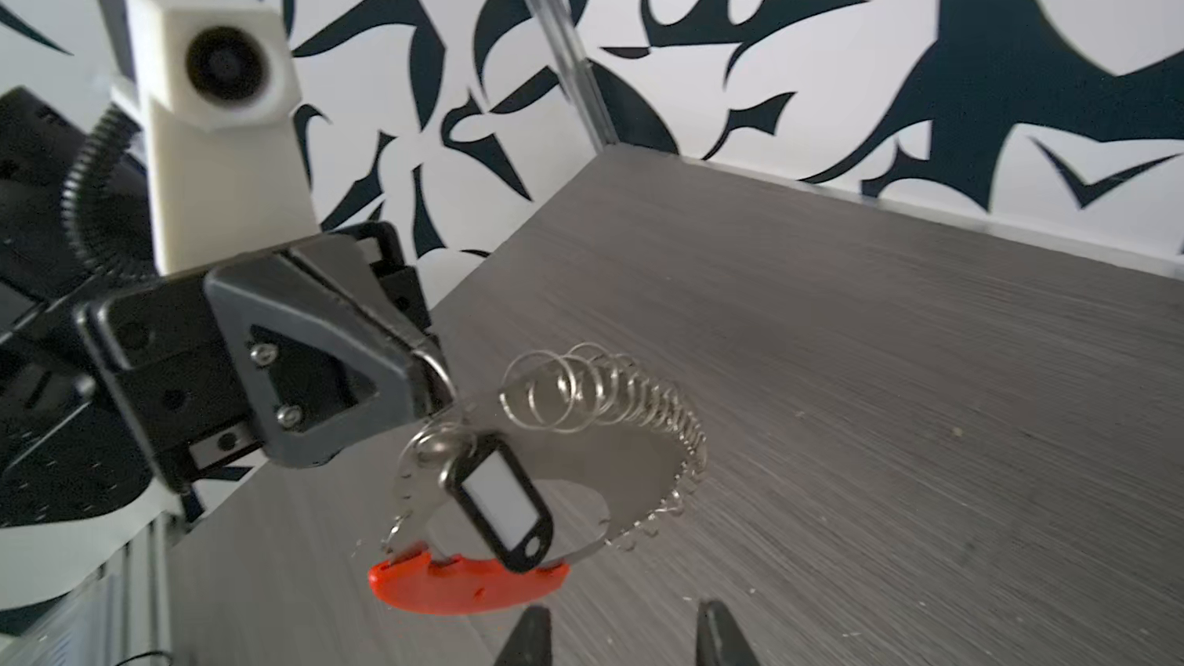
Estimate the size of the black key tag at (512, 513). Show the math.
True span: about 3.7 cm
Edges: (465, 452), (545, 556)
Apparent span = sqrt((545 - 465)^2 + (556 - 452)^2) = 131 px
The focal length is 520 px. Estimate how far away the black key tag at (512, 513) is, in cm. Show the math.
Distance = focal length * true span / apparent span = 520 * 3.7 / 131 = 14.7 cm
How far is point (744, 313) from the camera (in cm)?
47.7
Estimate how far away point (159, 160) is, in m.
0.16
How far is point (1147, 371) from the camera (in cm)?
32.6
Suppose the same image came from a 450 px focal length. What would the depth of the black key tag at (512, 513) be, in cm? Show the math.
Distance = focal length * true span / apparent span = 450 * 3.7 / 131 = 12.7 cm
